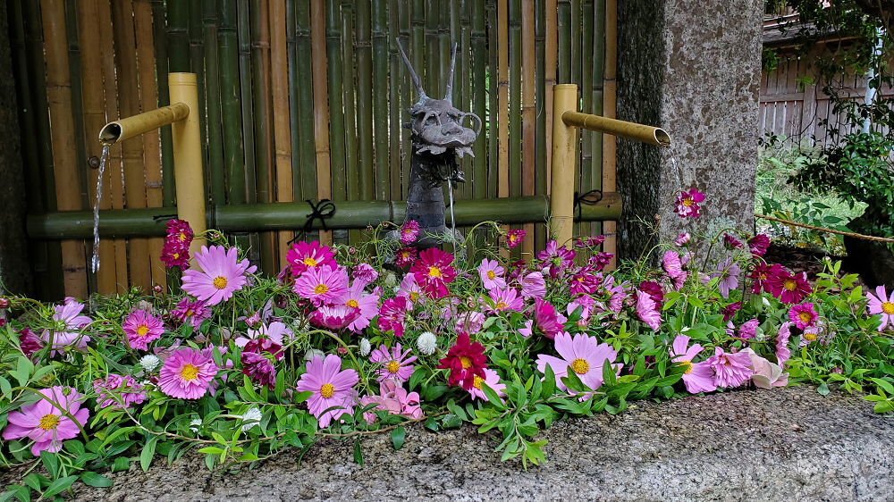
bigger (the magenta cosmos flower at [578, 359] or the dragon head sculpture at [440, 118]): the dragon head sculpture
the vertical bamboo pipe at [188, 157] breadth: 0.04 m
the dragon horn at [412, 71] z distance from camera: 1.41 m
